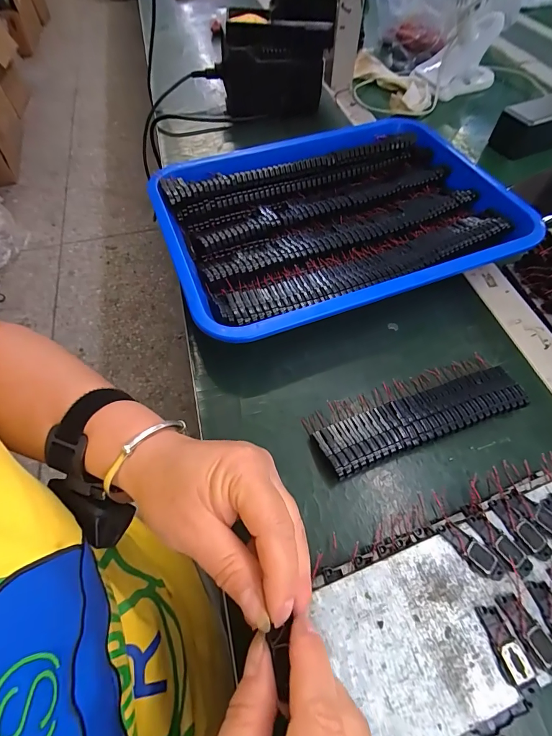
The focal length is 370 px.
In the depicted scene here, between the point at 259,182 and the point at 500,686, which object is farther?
the point at 259,182

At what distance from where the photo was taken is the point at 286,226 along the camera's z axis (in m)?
0.386

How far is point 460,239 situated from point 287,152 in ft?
0.774

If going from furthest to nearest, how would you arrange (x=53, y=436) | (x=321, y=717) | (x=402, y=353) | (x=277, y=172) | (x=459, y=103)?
(x=459, y=103)
(x=277, y=172)
(x=402, y=353)
(x=53, y=436)
(x=321, y=717)

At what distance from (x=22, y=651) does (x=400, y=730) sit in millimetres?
187

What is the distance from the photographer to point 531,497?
0.246m

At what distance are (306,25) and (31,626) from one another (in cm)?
69.1

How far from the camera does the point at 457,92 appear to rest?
1.989 feet

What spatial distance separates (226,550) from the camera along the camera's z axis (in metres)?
0.187

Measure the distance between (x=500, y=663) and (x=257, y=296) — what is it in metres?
0.287

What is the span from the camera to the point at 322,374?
0.321 m

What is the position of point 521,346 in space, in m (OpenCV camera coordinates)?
(0.227, -0.021, 0.339)

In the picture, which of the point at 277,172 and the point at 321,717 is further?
the point at 277,172

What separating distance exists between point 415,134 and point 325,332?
0.313 m

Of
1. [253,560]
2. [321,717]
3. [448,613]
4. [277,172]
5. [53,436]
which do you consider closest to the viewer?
[321,717]

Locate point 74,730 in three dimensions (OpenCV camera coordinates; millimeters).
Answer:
(-96, 171, 185)

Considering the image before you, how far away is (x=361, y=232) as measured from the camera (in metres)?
0.368

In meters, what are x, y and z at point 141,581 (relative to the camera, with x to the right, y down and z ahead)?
(-0.104, 0.165, 0.295)

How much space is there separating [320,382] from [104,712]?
9.44 inches

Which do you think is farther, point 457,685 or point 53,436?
point 53,436

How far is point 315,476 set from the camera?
0.279 m

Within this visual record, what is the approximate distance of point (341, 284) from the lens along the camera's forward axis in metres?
0.338

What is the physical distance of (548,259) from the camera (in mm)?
347
